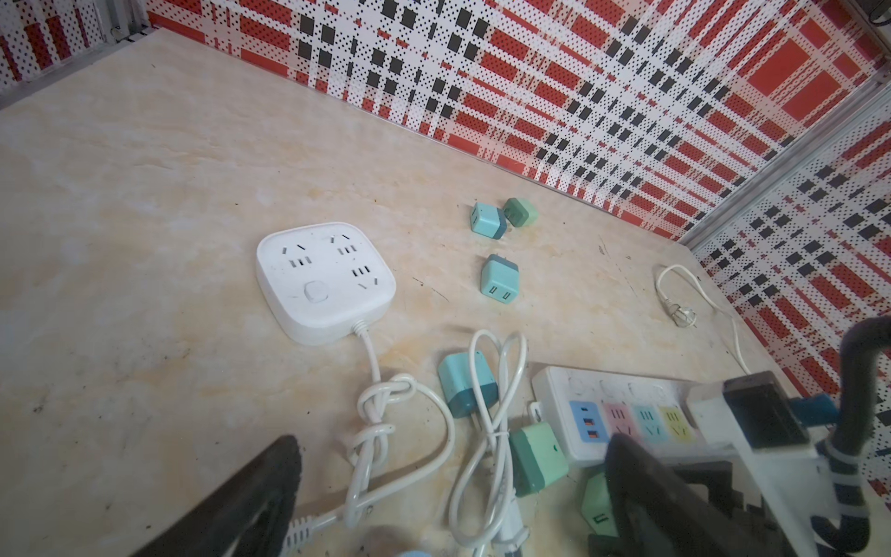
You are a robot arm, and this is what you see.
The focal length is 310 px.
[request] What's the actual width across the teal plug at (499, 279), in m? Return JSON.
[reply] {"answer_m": 0.046}
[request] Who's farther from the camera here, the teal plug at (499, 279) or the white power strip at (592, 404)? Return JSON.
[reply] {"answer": "teal plug"}
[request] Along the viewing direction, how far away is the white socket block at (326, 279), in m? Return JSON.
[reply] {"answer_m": 0.258}
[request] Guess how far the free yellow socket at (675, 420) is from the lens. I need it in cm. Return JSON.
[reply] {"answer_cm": 33.6}
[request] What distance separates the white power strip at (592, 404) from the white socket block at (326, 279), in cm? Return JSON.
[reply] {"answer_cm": 26.5}
